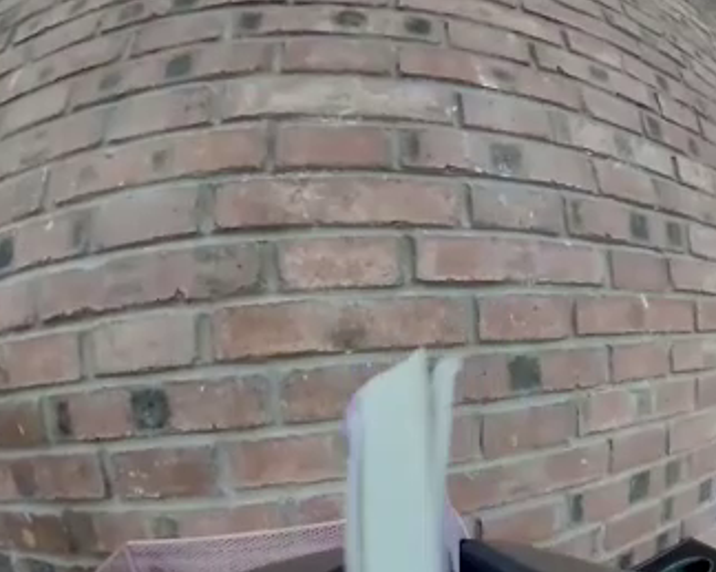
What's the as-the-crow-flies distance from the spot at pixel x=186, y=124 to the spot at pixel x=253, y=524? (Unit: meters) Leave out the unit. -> 0.386
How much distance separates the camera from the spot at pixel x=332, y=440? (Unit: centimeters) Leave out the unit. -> 27.9
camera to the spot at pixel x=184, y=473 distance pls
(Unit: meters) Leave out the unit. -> 0.268
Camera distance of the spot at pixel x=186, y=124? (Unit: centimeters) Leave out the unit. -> 33.1
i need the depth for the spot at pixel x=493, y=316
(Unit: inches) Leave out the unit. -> 12.2
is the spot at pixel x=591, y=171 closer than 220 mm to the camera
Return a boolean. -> False
